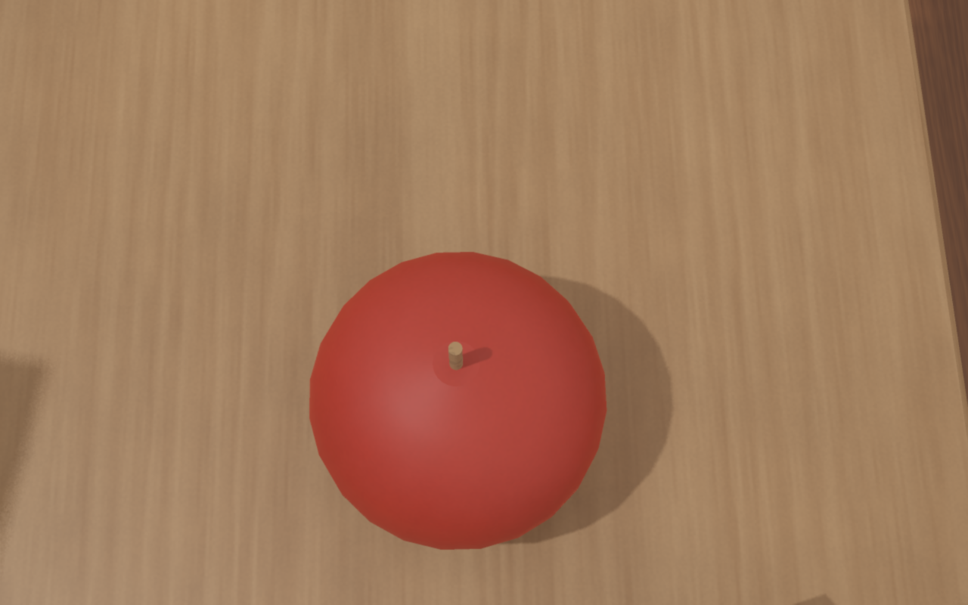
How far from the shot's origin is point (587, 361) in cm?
25.2

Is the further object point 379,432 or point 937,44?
point 937,44

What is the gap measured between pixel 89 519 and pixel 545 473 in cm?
10.9

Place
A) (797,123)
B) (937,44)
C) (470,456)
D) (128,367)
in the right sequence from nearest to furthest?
(470,456), (128,367), (797,123), (937,44)

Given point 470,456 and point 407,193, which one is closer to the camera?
point 470,456

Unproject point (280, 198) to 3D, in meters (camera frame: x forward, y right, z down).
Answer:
(0.310, -0.049, -0.025)

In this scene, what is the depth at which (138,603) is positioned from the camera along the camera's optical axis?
28.0 centimetres

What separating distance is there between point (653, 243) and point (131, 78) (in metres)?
0.135

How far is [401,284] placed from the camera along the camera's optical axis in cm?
25.1

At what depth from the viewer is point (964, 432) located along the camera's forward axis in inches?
11.53

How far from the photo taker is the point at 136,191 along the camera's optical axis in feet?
1.017

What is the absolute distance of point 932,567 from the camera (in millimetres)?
283

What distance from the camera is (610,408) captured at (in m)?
0.294

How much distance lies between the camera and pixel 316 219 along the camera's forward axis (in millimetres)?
308

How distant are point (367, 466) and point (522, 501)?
0.099ft

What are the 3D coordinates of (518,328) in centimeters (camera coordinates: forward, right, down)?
(24.4, 0.7, 0.5)

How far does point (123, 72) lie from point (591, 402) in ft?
0.495

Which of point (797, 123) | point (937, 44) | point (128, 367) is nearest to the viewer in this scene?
point (128, 367)

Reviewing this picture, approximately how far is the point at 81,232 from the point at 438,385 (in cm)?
11.6

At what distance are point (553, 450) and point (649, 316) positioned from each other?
0.068 m

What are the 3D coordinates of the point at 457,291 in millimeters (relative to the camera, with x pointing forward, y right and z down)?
(247, -5, -2)

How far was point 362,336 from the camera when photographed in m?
0.246

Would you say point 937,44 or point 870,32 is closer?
point 870,32
